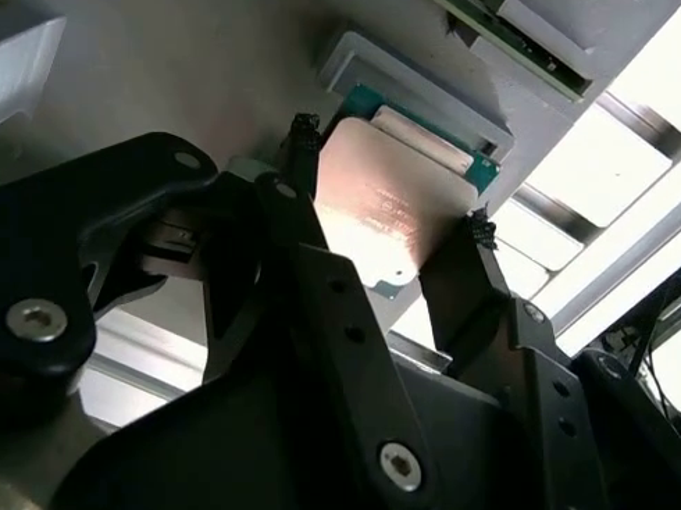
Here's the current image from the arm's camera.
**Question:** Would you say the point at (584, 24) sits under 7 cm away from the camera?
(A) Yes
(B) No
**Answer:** B

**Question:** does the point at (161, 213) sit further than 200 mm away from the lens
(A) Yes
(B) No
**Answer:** B

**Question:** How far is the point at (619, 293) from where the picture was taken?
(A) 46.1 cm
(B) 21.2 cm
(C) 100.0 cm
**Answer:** B

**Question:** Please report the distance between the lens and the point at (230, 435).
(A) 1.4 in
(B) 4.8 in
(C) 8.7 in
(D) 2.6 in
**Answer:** D

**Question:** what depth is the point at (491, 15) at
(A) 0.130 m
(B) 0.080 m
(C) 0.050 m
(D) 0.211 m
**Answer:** A

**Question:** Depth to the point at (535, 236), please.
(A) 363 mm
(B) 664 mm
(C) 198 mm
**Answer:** C

